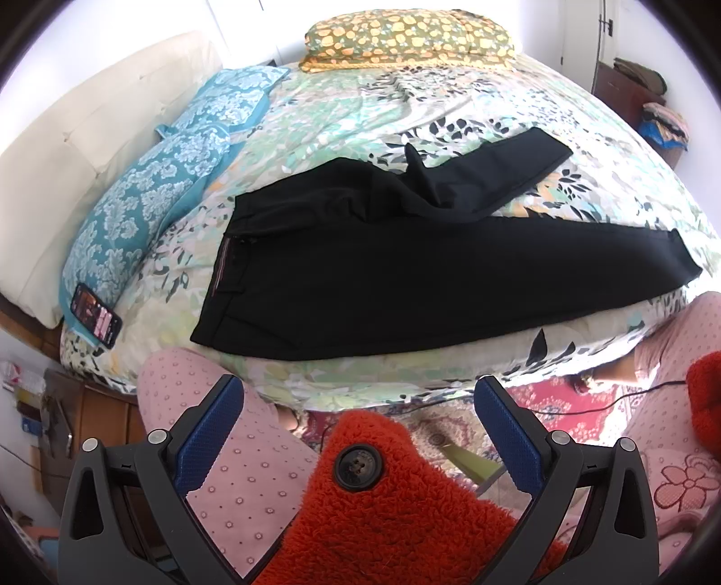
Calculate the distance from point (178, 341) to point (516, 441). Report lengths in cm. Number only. 46.2
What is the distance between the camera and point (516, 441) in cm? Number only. 7.0
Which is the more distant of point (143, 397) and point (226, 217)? point (226, 217)
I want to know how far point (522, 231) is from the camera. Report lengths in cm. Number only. 36.1
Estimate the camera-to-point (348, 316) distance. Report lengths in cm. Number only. 34.7
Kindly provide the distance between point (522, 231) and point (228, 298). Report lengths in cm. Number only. 46.4
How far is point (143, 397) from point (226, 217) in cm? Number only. 40.7
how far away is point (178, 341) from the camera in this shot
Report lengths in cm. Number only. 38.1
